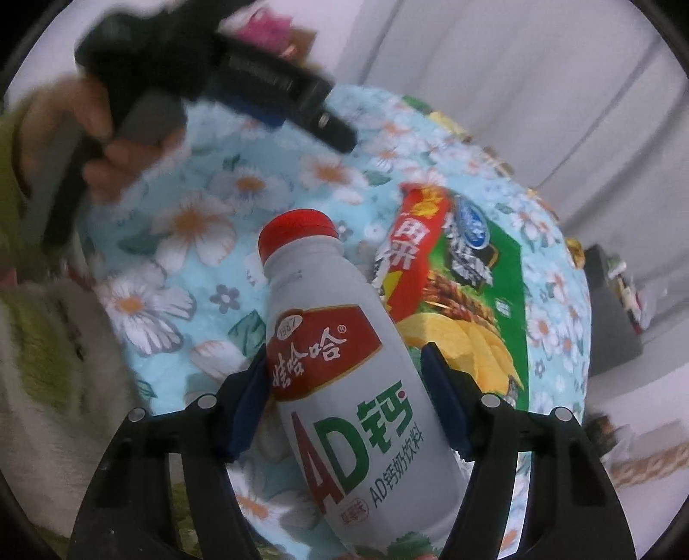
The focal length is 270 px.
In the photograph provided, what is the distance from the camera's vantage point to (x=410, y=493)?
6.8 centimetres

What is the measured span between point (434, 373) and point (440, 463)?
3.6cm

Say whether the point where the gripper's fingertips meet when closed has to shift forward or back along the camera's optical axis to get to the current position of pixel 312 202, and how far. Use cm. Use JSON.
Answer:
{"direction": "forward", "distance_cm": 3.1}

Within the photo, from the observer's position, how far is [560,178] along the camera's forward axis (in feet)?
2.41

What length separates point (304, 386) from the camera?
90 mm

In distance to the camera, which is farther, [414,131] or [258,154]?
[414,131]

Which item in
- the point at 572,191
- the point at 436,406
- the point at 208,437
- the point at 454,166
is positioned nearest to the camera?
the point at 208,437

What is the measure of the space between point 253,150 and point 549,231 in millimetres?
327

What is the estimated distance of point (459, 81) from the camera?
734 mm

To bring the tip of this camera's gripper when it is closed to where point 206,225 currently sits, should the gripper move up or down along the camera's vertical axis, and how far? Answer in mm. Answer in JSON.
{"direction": "up", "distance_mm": 67}

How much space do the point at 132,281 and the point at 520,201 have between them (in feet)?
1.22

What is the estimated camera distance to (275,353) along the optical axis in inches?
4.04

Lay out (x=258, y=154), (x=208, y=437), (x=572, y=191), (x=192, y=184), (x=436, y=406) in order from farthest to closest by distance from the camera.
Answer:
(x=572, y=191), (x=258, y=154), (x=192, y=184), (x=436, y=406), (x=208, y=437)

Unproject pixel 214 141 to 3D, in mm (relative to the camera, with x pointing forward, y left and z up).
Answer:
(160, 104, 106)

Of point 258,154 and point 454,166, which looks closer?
point 258,154

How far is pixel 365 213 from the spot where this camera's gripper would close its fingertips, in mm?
92

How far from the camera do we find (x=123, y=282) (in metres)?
0.09

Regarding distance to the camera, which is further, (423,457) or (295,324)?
(295,324)

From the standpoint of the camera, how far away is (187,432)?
0.06 meters

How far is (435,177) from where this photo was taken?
8.79 inches

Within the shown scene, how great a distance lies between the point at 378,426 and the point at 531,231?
266 millimetres

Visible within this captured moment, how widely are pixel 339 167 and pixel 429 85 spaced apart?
0.98 m

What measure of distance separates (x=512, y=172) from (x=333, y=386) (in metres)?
0.37

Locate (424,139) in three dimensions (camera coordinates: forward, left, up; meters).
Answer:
(0.259, -0.080, 0.159)

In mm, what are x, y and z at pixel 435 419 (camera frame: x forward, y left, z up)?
(85, -30, -50)

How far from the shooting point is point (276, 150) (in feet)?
0.57

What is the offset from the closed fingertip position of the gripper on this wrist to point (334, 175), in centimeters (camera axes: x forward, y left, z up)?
(5.0, 1.4, 11.3)
